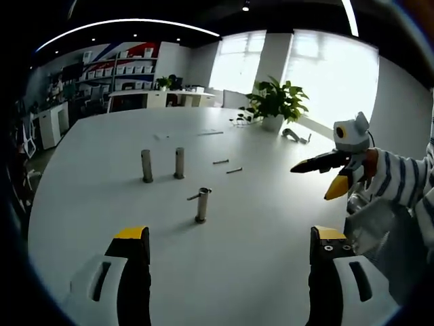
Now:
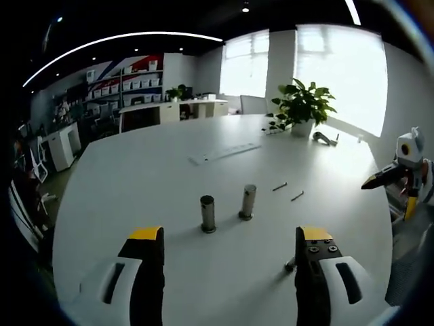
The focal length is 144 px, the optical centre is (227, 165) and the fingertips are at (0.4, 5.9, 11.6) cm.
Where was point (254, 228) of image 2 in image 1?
[183, 185]
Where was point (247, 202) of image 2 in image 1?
[179, 163]
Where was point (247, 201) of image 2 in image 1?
[179, 162]
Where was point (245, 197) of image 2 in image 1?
[176, 157]
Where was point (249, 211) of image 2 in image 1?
[181, 171]
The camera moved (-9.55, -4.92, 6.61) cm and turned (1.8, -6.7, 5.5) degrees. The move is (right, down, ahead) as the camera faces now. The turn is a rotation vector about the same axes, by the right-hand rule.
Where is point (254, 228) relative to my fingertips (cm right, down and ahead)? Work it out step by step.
In image 1: (183, 185)
Lens distortion: too large to triangulate
Estimated depth ≈ 22.4 cm
Right of the camera ≈ 4.7 cm
Down from the camera ≈ 10.7 cm
Offset = (right, down, depth) − fingertips = (4.7, 10.7, 22.4) − (0.4, 5.9, 11.6) = (4.3, 4.8, 10.8) cm
Between the fingers? no
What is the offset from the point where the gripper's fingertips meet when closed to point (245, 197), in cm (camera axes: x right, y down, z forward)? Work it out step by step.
In image 1: (176, 157)
Lens distortion: small
Without the rotation = (176, 157) rotated by (-1.8, 6.7, -5.5) degrees = (194, 166)
Shift in x = 194 − 245 = -51 px
Pixels from centre = 194 − 227 = -33 px
Depth = (focal length × move right − pixels from centre × move ahead) / shift = (144 × (-9.55) − (-33) × 6.61) / (-51) = (-1375.2 − (-218.13)) / (-51) = -1157.07 / (-51) = 22.7 cm
Right of the camera = (x − centre x) × depth / focal length = (245 − 227) × 22.7 / 144 = 2.8 cm
Down from the camera = (y − centre y) × depth / focal length = (197 − 165) × 22.7 / 144 = 5.0 cm
Offset = (right, down, depth) − fingertips = (2.8, 5.0, 22.7) − (0.4, 5.9, 11.6) = (2.4, -0.9, 11.1) cm
Between the fingers? no
